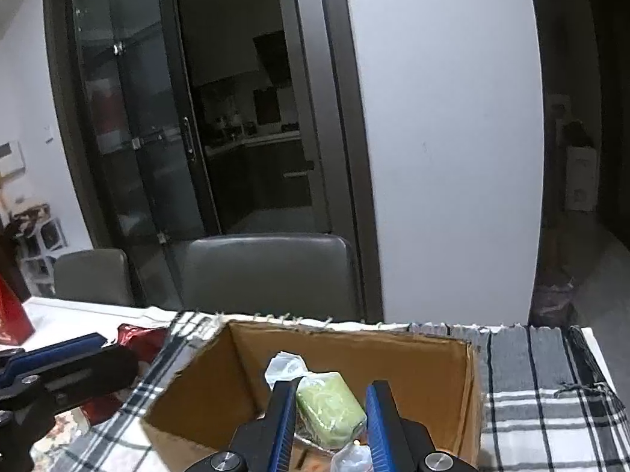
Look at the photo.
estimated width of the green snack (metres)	0.018
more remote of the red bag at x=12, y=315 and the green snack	red bag
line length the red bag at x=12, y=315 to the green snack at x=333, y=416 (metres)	0.927
